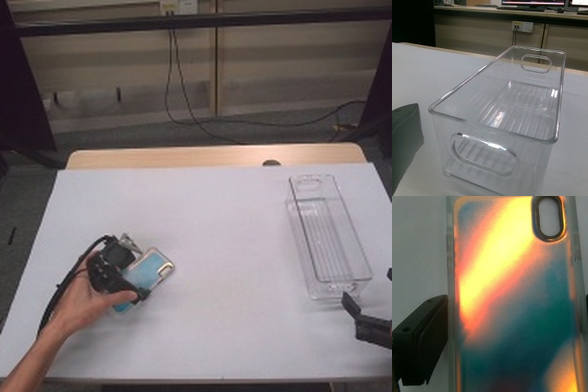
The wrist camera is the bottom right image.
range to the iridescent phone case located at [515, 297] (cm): 9
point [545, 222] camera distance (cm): 9
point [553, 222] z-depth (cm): 9
